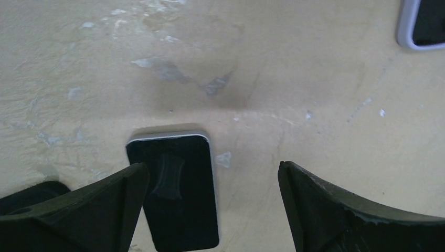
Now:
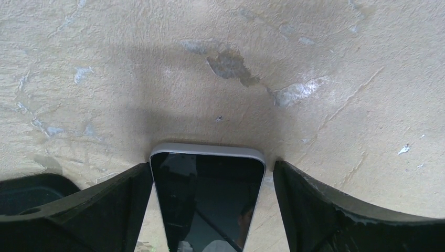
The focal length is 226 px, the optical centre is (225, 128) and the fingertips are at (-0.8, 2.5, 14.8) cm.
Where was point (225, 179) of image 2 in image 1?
[183, 157]
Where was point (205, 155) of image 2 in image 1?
[164, 139]
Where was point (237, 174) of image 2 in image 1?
[191, 151]
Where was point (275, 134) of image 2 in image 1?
[212, 117]
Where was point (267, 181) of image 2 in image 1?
[220, 160]
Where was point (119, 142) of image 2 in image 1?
[102, 142]
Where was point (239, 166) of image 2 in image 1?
[190, 144]
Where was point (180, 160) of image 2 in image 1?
[147, 146]
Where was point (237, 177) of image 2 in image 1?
[191, 153]
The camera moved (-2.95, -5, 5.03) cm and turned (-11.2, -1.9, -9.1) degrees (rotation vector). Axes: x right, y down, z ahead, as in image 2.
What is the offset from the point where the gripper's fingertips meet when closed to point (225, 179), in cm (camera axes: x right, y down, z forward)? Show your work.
Match in image 1: (183, 157)
Lens distortion: small
Corrected for the turn = (183, 157) rotated by (11.2, 1.9, 9.1) degrees = (190, 106)
Shift in y = 106 - 179 = -73 px
Pixels from centre = 106 - 128 = -22 px
Depth = (focal length · move down - pixels from centre · move ahead) / shift = (226 · (-5) - (-22) · 5.03) / (-73) = (-1130 - (-110.66)) / (-73) = -1019.34 / (-73) = 14.0 cm
Right of the camera = (x - centre x) · depth / focal length = (225 - 225) · 14.0 / 226 = 0.0 cm
Down from the camera = (y - centre y) · depth / focal length = (179 - 128) · 14.0 / 226 = 3.2 cm
From the fingertips = (right, down, depth) - fingertips = (0.0, 3.2, 14.0) - (-0.8, 2.5, 14.8) = (0.8, 0.7, -0.8) cm
If I closed now, would that point be between the fingertips? yes
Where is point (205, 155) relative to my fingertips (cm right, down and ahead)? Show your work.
Match in image 1: (164, 139)
Lens distortion: small
Corrected for the turn = (164, 139) rotated by (11.2, 1.9, 9.1) degrees = (174, 86)
Shift in y = 86 - 155 = -69 px
Pixels from centre = 86 - 128 = -42 px
Depth = (focal length · move down - pixels from centre · move ahead) / shift = (226 · (-5) - (-42) · 5.03) / (-69) = (-1130 - (-211.26)) / (-69) = -918.74 / (-69) = 13.3 cm
Right of the camera = (x - centre x) · depth / focal length = (205 - 225) · 13.3 / 226 = -1.2 cm
Down from the camera = (y - centre y) · depth / focal length = (155 - 128) · 13.3 / 226 = 1.6 cm
From the fingertips = (right, down, depth) - fingertips = (-1.2, 1.6, 13.3) - (-0.8, 2.5, 14.8) = (-0.4, -0.9, -1.5) cm
If I closed now, would that point be between the fingertips? maybe
